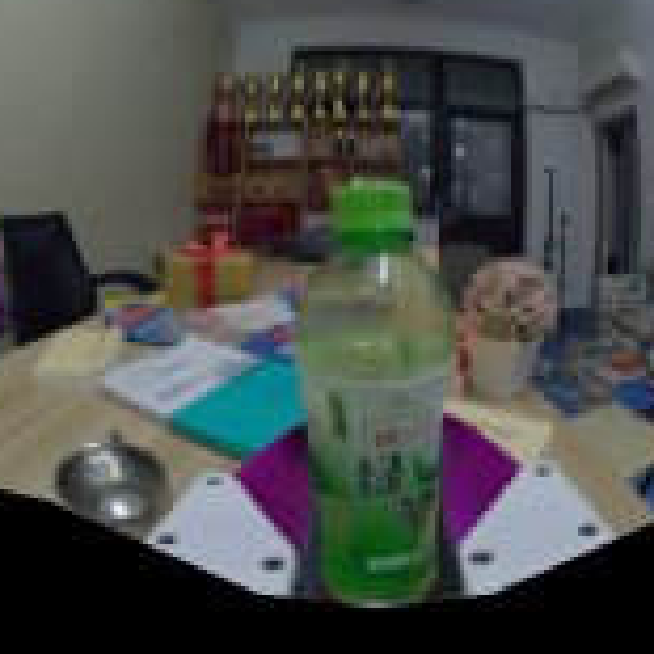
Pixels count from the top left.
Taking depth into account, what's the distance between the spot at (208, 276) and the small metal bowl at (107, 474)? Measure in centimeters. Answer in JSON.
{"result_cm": 59.8}
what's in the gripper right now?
a green-capped drink bottle
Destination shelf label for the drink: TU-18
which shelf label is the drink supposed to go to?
TU-18
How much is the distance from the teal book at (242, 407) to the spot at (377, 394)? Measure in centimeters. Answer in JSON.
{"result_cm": 29.4}
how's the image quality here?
dim and a bit blurry
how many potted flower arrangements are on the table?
There is one.
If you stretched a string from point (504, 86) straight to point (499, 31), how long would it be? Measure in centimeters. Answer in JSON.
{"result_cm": 67.2}
